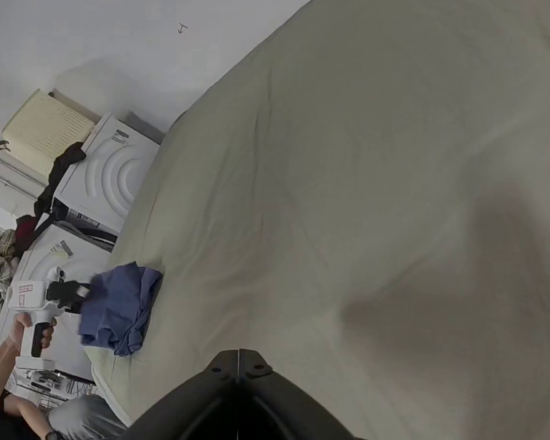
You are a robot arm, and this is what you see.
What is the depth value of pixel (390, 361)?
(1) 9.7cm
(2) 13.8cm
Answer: 2
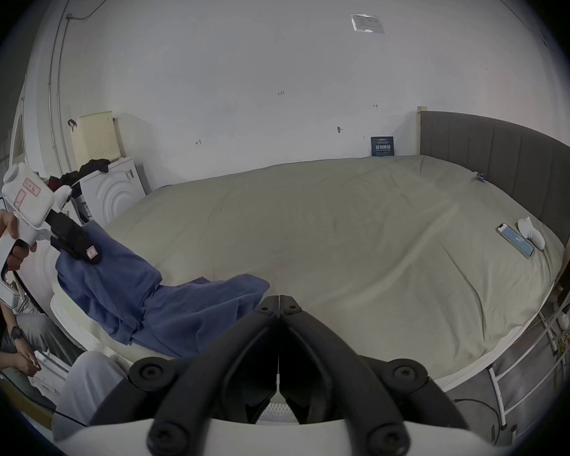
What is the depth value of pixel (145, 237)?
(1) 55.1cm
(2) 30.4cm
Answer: 1
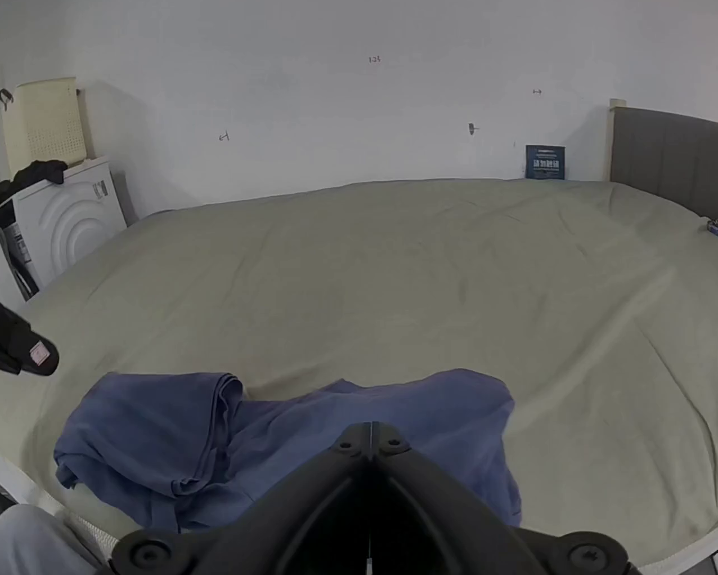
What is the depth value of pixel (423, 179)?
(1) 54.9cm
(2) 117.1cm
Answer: 2
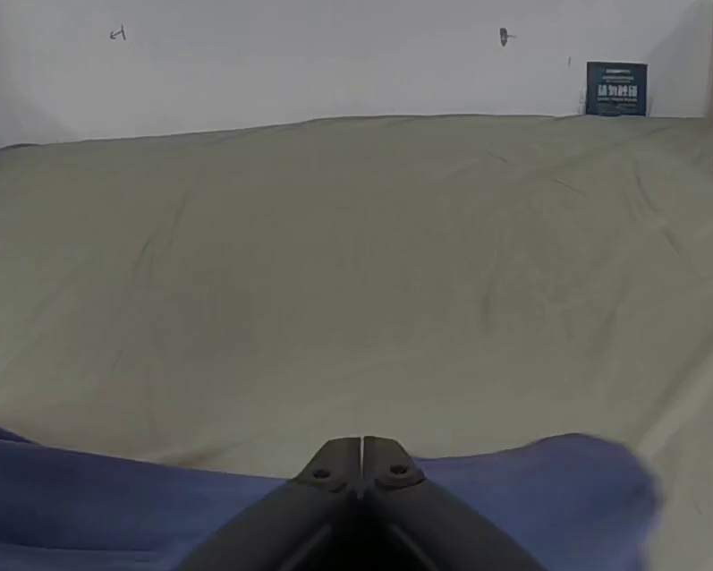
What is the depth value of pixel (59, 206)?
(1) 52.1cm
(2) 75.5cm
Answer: 2
